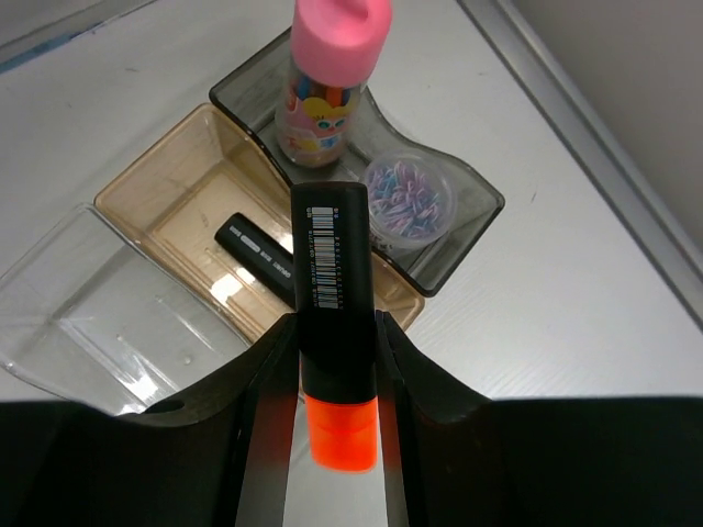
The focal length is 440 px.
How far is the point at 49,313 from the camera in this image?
10.09 inches

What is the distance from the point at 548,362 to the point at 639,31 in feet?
0.813

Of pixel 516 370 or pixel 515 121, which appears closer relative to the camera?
pixel 516 370

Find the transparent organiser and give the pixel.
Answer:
[143, 181]

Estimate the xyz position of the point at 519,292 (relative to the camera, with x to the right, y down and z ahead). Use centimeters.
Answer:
(12.1, 1.9, 31.8)

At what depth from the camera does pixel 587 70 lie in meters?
0.356

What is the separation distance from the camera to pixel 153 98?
28.7 cm

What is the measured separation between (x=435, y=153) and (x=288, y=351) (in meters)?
0.186

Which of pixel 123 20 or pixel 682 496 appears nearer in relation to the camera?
pixel 682 496

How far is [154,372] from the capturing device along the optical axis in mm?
262

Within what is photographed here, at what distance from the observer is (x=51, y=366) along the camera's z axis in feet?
0.829

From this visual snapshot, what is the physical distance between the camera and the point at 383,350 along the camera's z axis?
10.8 centimetres

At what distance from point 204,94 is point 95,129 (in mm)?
73

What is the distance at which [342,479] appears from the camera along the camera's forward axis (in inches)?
10.80

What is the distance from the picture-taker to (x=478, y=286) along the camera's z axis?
1.024 ft

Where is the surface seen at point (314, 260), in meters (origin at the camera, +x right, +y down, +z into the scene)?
(-0.012, -0.002, 0.130)

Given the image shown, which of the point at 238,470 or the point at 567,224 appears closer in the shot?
the point at 238,470

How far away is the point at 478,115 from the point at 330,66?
179 mm
